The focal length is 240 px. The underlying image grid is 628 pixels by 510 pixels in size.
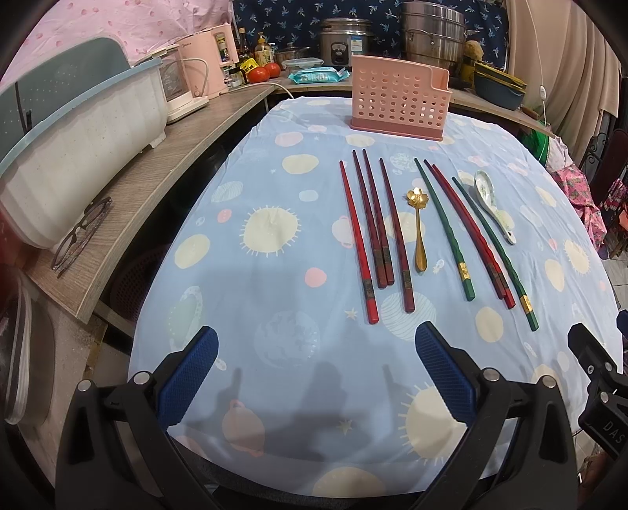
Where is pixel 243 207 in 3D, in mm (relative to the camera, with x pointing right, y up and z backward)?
(-87, 57, -283)

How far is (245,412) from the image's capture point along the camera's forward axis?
14.7 cm

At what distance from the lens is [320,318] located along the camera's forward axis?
0.193m

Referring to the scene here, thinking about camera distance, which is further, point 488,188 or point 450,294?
point 488,188

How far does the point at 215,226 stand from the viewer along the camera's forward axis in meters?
0.268

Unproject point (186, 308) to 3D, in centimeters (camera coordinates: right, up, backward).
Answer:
(-12.3, -5.2, -20.5)

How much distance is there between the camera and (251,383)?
161 millimetres

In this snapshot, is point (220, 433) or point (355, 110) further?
point (355, 110)

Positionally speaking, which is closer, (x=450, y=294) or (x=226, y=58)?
(x=450, y=294)

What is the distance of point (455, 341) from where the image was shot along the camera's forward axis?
0.167 meters

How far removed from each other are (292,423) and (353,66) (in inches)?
19.07

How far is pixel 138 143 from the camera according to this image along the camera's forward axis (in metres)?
0.313

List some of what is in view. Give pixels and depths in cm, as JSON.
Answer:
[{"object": "gold spoon", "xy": [419, 231], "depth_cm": 24.4}, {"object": "green chopstick", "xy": [448, 230], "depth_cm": 23.7}, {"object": "wooden side counter", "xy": [165, 164], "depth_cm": 30.3}]

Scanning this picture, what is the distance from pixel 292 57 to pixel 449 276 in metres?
1.193

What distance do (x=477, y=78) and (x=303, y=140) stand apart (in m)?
0.850

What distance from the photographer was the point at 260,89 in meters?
0.559

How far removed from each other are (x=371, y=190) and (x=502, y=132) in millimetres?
568

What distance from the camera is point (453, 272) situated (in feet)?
0.686
